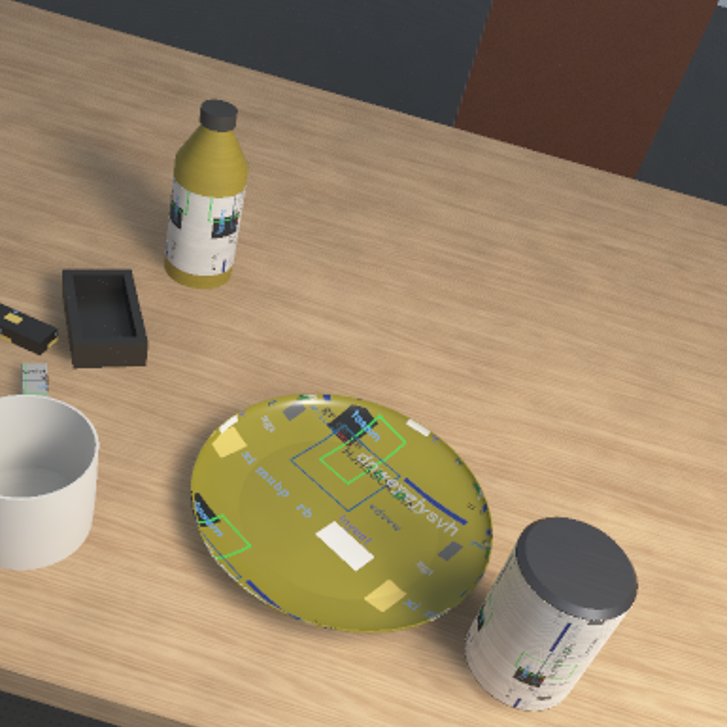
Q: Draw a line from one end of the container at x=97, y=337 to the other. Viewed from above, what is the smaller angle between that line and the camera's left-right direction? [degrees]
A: roughly 72 degrees
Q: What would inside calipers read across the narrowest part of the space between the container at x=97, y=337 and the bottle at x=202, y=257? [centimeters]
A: roughly 4 centimeters
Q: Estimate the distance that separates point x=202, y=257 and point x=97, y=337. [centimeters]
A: roughly 12 centimeters
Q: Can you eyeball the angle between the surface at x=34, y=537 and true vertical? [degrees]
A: roughly 1 degree
